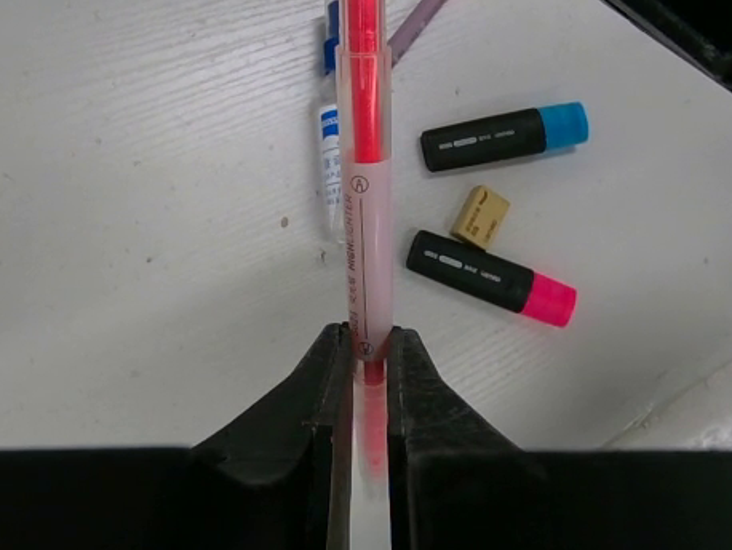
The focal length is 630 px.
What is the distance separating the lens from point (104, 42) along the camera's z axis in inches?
12.30

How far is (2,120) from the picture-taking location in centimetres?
30.0

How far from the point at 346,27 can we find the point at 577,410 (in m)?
0.328

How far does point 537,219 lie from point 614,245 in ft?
0.191

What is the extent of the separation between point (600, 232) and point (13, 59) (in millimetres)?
335

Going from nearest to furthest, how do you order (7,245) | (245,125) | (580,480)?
1. (580,480)
2. (7,245)
3. (245,125)

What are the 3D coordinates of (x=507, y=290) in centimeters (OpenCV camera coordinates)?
(8.1, 0.9, 35.3)

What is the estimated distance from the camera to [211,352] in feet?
1.062

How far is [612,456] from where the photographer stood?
0.034m

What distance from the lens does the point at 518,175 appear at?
374mm

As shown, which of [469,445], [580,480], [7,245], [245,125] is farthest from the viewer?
[245,125]

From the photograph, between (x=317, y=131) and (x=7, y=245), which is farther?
(x=317, y=131)

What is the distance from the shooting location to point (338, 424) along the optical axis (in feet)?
0.302

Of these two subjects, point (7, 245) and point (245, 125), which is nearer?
point (7, 245)

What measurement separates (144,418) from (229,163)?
0.441 feet

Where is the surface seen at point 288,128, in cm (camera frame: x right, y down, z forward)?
(-4.1, -7.8, 33.6)

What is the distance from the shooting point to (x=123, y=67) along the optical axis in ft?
1.033

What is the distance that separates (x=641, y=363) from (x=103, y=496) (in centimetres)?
41.3

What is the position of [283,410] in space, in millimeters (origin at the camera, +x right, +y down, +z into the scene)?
(-12, 20, 94)

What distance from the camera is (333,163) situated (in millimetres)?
335

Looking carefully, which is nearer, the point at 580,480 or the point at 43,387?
the point at 580,480

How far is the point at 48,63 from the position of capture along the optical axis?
305 millimetres
